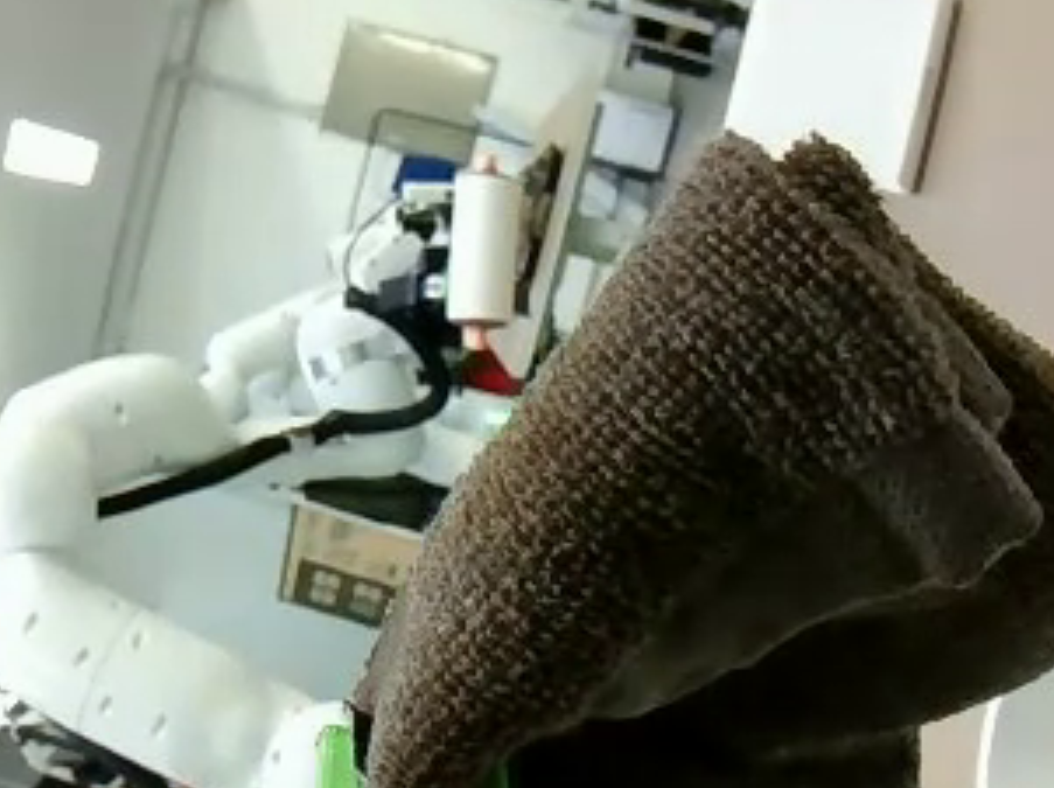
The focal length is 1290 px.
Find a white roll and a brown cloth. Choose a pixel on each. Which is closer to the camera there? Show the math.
White roll: at (484, 215), depth ~ 87.5 cm
Brown cloth: at (796, 509), depth ~ 11.0 cm
Comparison: 11.0 < 87.5
Answer: brown cloth
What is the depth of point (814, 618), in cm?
11.6
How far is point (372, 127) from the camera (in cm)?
603.2
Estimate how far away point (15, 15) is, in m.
3.964
